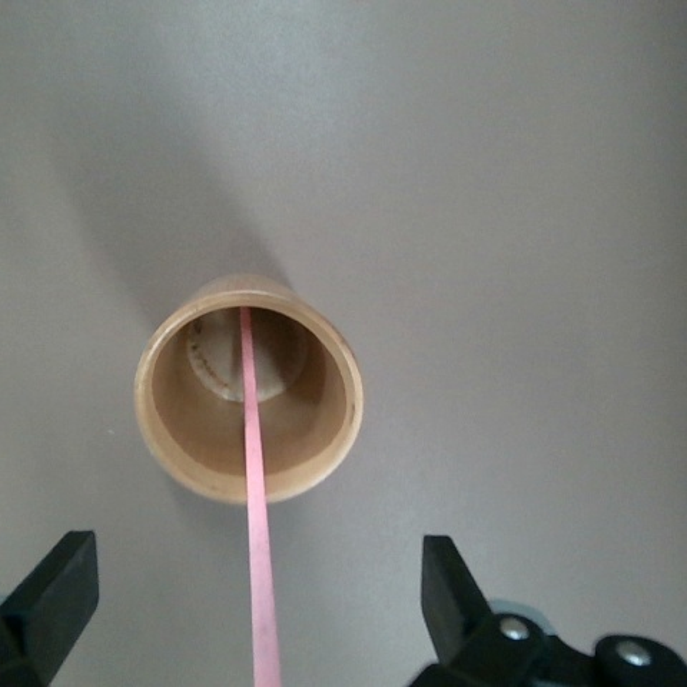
Give the end-effector-frame move to the tan cup @ 315,432, all three parts.
right 1.7 cm, up 1.6 cm, forward 6.9 cm
